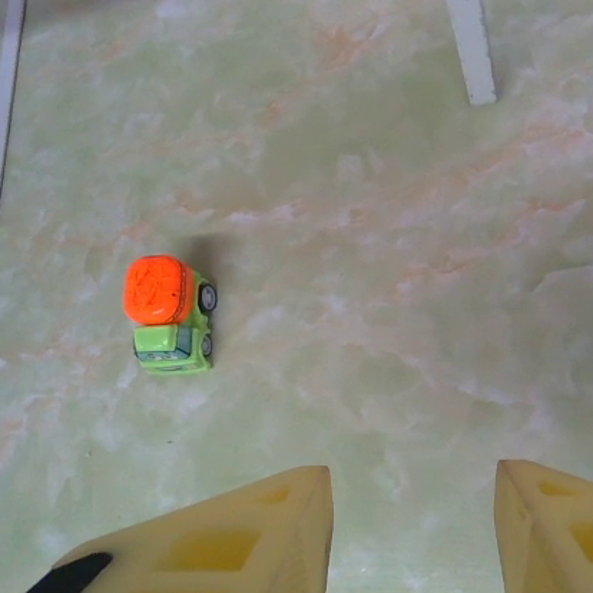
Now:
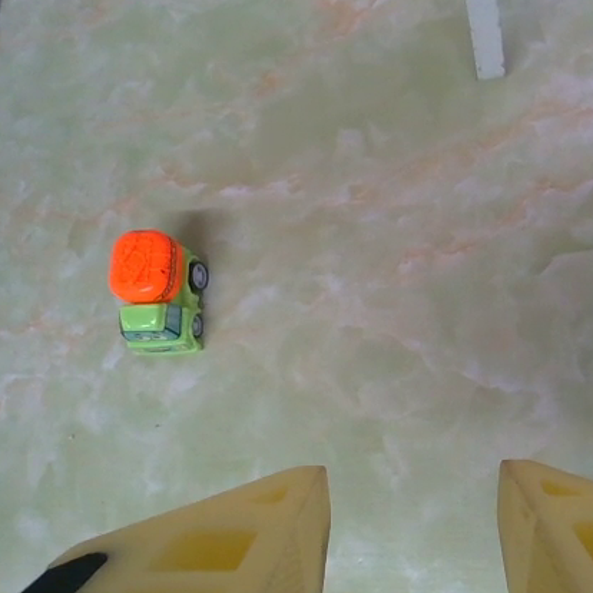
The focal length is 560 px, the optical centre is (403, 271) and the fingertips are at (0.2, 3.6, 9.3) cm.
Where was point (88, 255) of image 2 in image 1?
[103, 279]
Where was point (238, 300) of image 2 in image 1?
[245, 320]
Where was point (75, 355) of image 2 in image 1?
[91, 375]
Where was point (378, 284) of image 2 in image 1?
[379, 303]
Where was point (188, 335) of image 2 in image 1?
[198, 355]
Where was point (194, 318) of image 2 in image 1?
[203, 338]
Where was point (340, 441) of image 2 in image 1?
[344, 455]
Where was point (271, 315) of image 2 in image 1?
[277, 335]
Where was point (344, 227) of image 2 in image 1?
[345, 248]
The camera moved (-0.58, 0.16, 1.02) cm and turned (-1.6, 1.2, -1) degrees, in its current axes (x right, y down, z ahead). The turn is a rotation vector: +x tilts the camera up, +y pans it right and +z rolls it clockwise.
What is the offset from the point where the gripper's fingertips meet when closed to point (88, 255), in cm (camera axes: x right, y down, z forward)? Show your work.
Same point in image 1: (103, 279)
Lens distortion: small
Without the rotation = (103, 279) rotated by (1.6, -1.2, 1) degrees = (88, 258)
Shift in y = 258 - 255 = 3 px, too small to triangulate
Depth by eye ≈ 26.9 cm
Right of the camera ≈ -15.3 cm
Down from the camera ≈ -0.8 cm
Offset = (right, down, depth) - fingertips = (-15.3, -0.8, 26.9) - (0.2, 3.6, 9.3) = (-15.5, -4.4, 17.6) cm
Between the fingers? no
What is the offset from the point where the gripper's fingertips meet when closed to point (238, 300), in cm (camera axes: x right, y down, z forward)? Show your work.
Same point in image 1: (245, 320)
Lens distortion: small
Without the rotation = (245, 320) rotated by (1.6, -1.2, 1) degrees = (232, 302)
Shift in x = 232 - 238 = -6 px, too small to triangulate
Depth by eye ≈ 24.7 cm
Right of the camera = (x - centre x) · depth / focal length = (238 - 403) · 24.7 / 560 = -7.3 cm
Down from the camera = (y - centre y) · depth / focal length = (300 - 271) · 24.7 / 560 = 1.3 cm
Offset = (right, down, depth) - fingertips = (-7.3, 1.3, 24.7) - (0.2, 3.6, 9.3) = (-7.5, -2.3, 15.4) cm
Between the fingers? no
